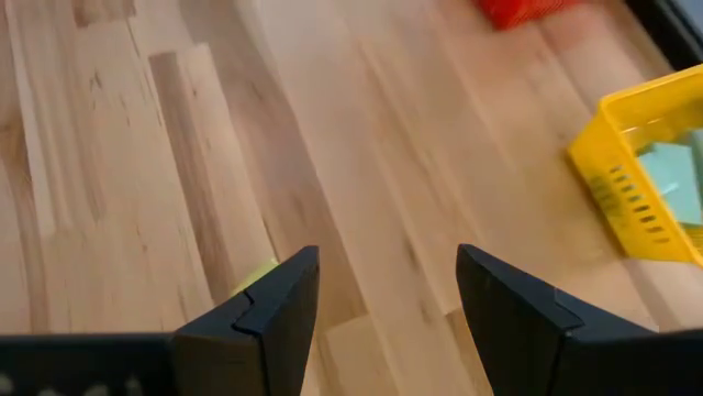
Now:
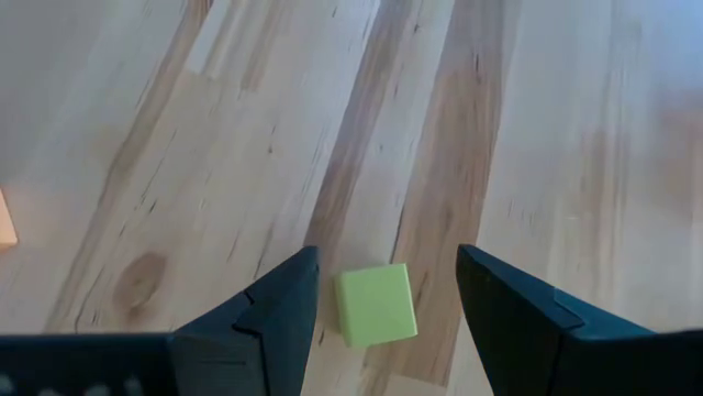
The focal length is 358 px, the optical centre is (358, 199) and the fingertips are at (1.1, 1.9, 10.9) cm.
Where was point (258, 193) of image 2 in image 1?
[155, 280]
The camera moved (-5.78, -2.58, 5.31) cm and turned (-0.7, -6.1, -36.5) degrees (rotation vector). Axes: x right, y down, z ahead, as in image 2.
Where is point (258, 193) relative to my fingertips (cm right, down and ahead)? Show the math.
In image 1: (155, 280)
Lens distortion: small
With the camera's turn undone = (155, 280) rotated by (0.7, 6.1, 36.5) degrees = (194, 154)
Shift in x = 194 - 258 = -64 px
Pixels from centre = 194 - 358 = -164 px
Depth = (focal length × move right - pixels from centre × move ahead) / shift = (358 × (-5.78) - (-164) × 5.31) / (-64) = (-2069.24 - (-870.84)) / (-64) = -1198.4 / (-64) = 18.7 cm
Right of the camera = (x - centre x) × depth / focal length = (258 - 358) × 18.7 / 358 = -5.2 cm
Down from the camera = (y - centre y) × depth / focal length = (193 - 199) × 18.7 / 358 = -0.3 cm
From the fingertips = (right, down, depth) - fingertips = (-5.2, -0.3, 18.7) - (1.1, 1.9, 10.9) = (-6.3, -2.2, 7.8) cm
Between the fingers? no
